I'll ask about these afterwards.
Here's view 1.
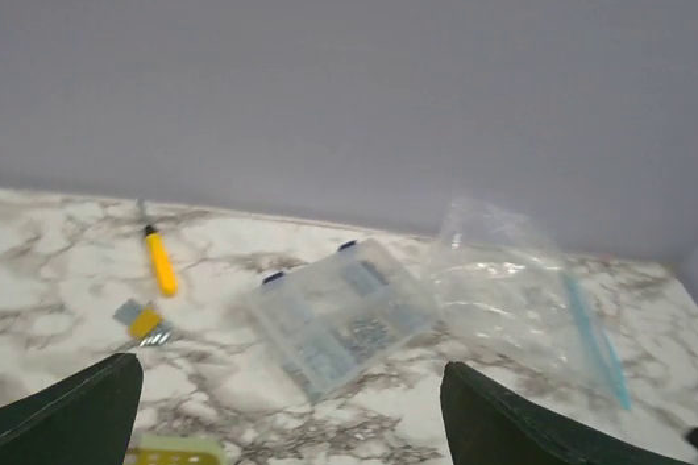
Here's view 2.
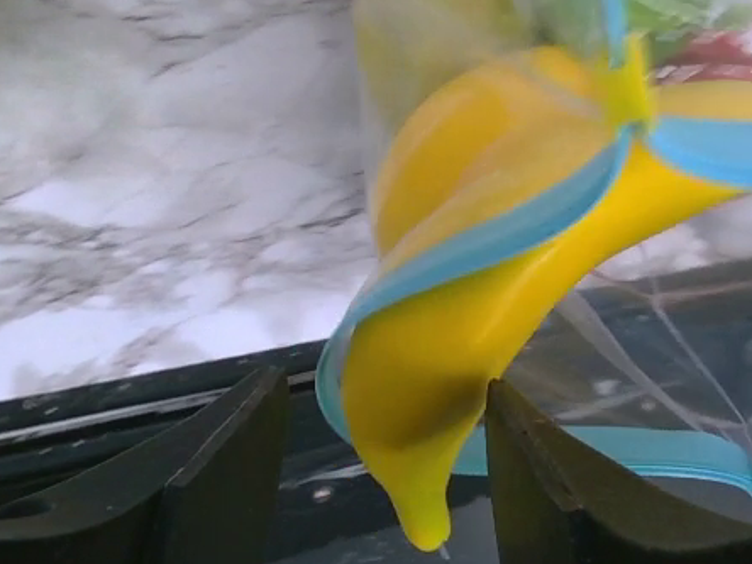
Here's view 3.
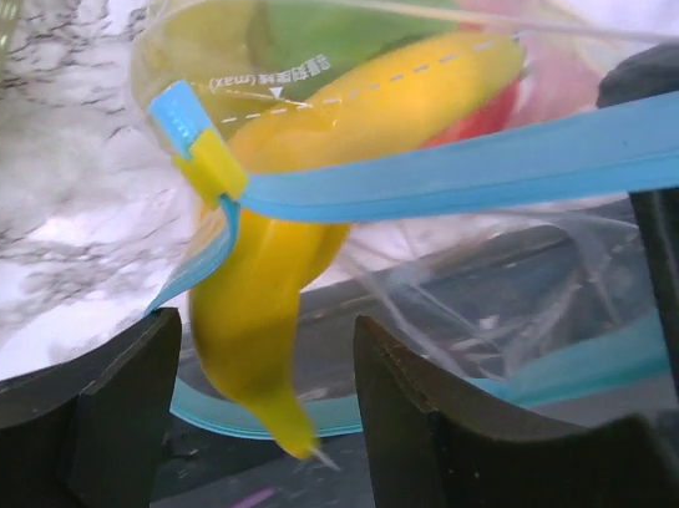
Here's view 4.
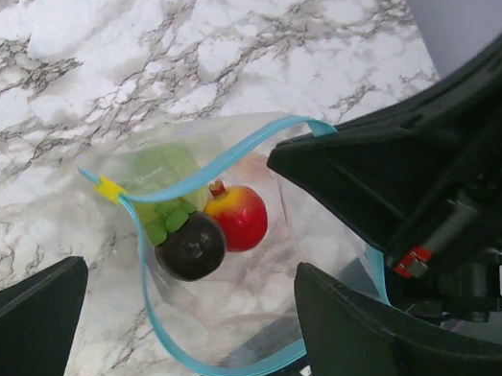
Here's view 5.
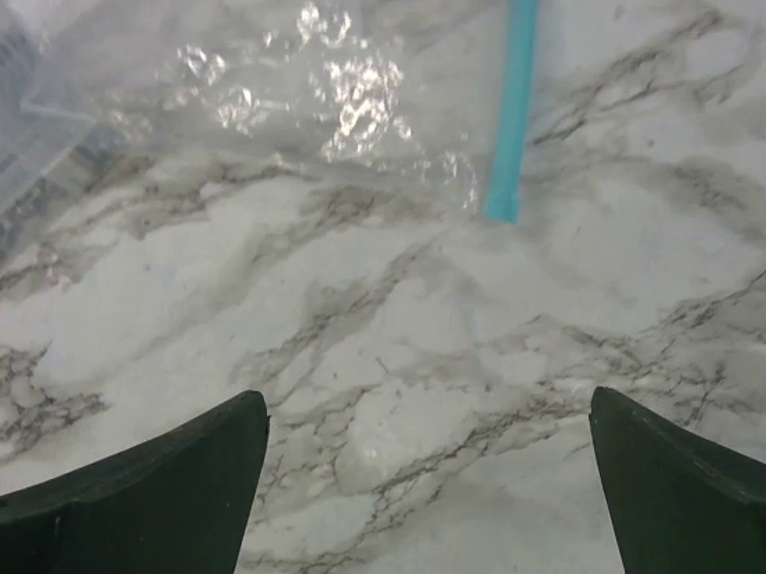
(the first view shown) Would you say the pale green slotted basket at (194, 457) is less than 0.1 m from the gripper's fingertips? No
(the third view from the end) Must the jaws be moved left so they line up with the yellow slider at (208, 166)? Yes
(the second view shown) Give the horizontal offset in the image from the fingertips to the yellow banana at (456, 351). Right 0.017 m
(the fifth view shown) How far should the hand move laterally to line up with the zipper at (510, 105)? Right 0.039 m
